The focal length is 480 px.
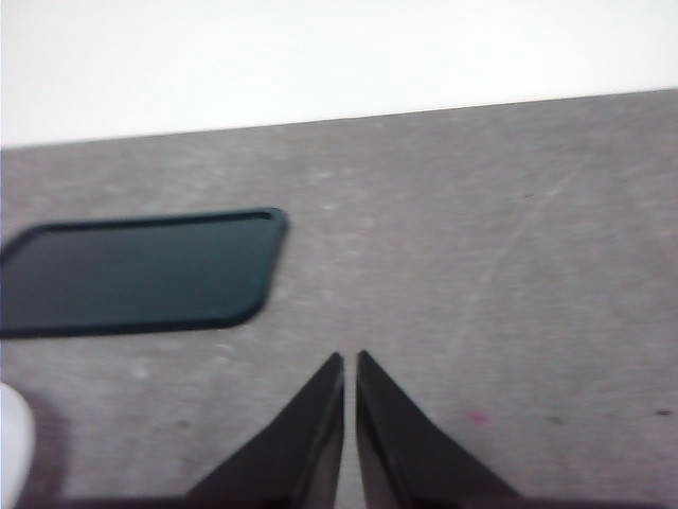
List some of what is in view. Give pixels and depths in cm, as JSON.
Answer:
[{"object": "black tray", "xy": [138, 271], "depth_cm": 39.8}]

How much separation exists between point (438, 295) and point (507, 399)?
96 mm

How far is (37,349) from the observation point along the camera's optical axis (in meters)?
0.334

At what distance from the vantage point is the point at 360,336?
0.311 meters

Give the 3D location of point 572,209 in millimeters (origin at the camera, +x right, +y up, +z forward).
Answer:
(196, 38, 418)

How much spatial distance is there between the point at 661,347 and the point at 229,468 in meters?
0.286

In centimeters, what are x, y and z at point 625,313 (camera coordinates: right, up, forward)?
(17.6, -3.8, 30.3)

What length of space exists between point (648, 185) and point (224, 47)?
534 millimetres

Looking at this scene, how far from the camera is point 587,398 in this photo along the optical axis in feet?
0.830

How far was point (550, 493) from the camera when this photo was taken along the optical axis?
213 millimetres

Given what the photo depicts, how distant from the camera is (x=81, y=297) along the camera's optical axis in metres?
0.375

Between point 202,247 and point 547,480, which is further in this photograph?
point 202,247

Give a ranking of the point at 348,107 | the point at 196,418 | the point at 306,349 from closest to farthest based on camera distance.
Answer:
the point at 196,418, the point at 306,349, the point at 348,107

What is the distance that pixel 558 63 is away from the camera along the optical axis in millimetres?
650

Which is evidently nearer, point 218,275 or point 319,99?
point 218,275

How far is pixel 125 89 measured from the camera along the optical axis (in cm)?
68.0

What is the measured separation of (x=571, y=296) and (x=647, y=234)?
0.107 meters

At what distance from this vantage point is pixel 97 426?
10.68 inches
